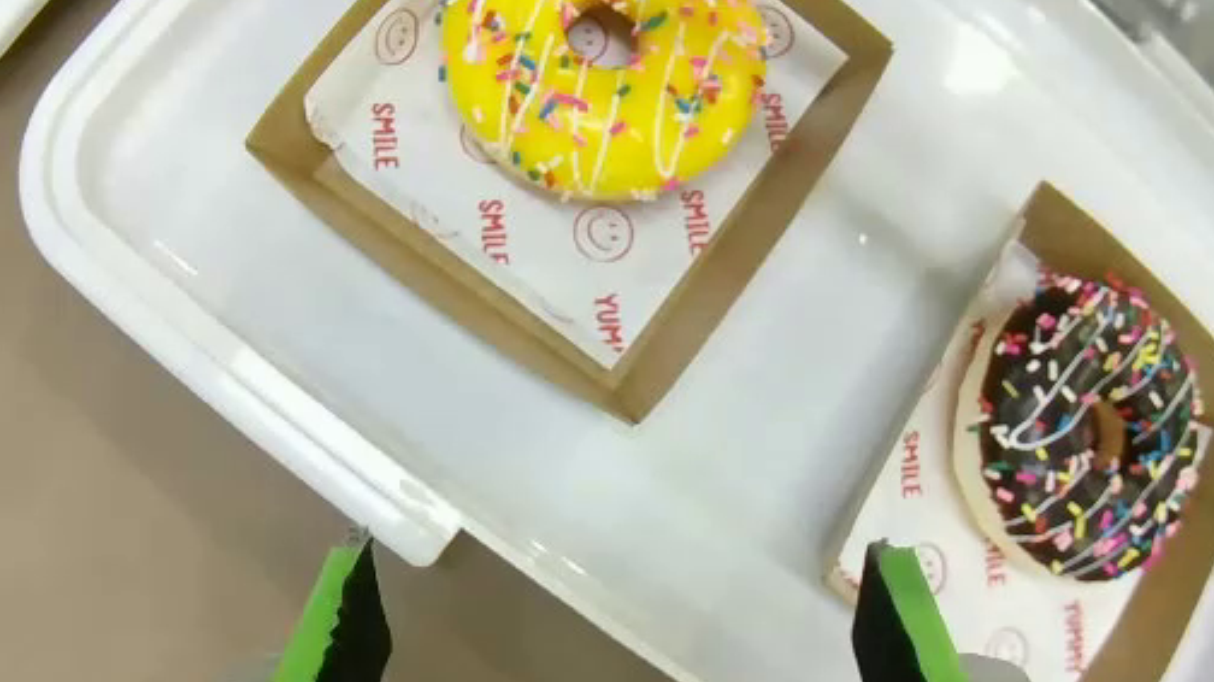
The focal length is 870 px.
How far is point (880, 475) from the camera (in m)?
0.236
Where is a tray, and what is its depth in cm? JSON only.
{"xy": [678, 528], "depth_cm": 24.5}
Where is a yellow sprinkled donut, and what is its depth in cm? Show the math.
Pixel: (603, 133)
Endpoints: (443, 30), (761, 73)
Span in pixels = sqrt((761 - 443)**2 + (73 - 30)**2) = 321 px
Real span ~ 9.0 cm
Distance = focal length * real span / span in pixels = 870 * 9.0 / 321 = 24.4 cm
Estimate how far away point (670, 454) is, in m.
0.248
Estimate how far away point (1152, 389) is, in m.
0.230
